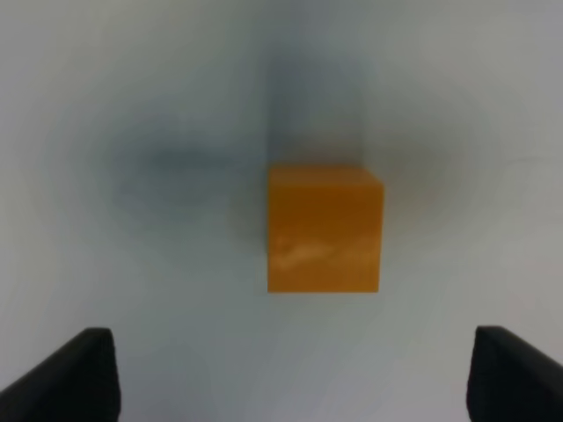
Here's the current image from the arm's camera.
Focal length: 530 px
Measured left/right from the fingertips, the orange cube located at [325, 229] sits one centimetre right.
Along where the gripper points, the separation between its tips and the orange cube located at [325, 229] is six centimetres.
